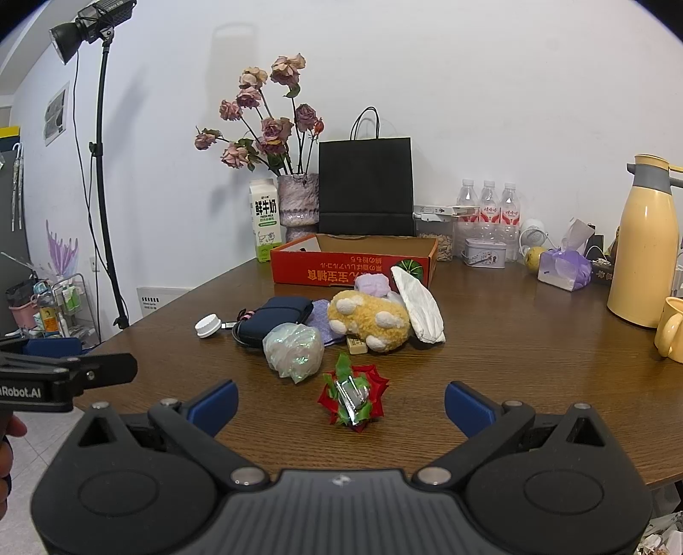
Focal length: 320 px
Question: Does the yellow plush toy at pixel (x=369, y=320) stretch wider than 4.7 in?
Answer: No.

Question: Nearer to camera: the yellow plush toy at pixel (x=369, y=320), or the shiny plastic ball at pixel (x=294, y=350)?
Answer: The shiny plastic ball.

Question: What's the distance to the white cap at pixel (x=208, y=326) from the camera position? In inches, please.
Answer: ~16.9 in.

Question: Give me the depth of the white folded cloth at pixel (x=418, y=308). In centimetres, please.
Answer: ~39.0 cm.

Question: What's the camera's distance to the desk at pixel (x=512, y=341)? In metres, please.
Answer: ~0.387 m.

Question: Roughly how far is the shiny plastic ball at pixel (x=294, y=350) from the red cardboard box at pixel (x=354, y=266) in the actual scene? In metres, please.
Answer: ~0.308 m.

